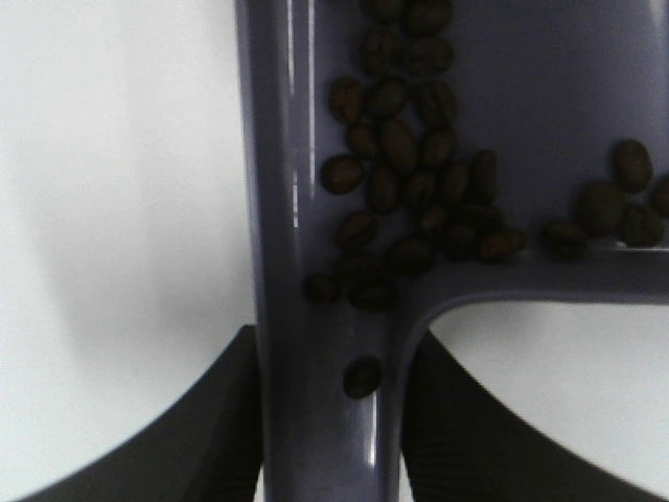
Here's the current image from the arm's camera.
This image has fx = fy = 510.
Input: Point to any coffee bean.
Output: (398, 146)
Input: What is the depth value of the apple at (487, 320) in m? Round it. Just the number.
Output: Not in frame.
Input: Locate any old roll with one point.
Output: Not visible.
